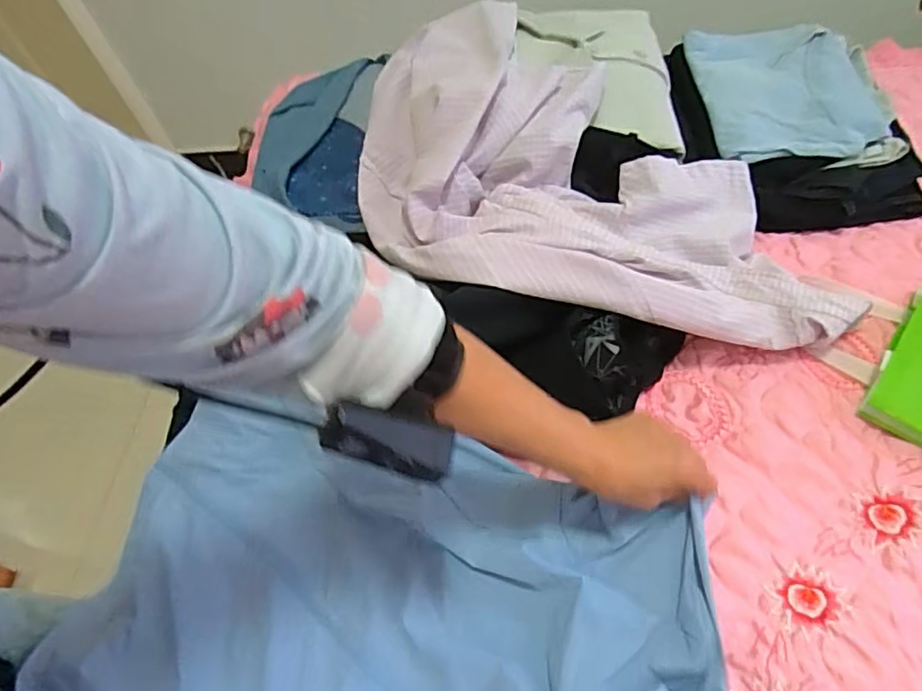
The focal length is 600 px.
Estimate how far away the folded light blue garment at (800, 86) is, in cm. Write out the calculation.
Edge pixels: (701, 100), (882, 90)
True size ~ 24.7 cm
Size in the image = sqrt((882 - 701)**2 + (100 - 90)**2) = 181 px
Depth = focal length * true size / size in the image = 600 * 24.7 / 181 = 81.9 cm
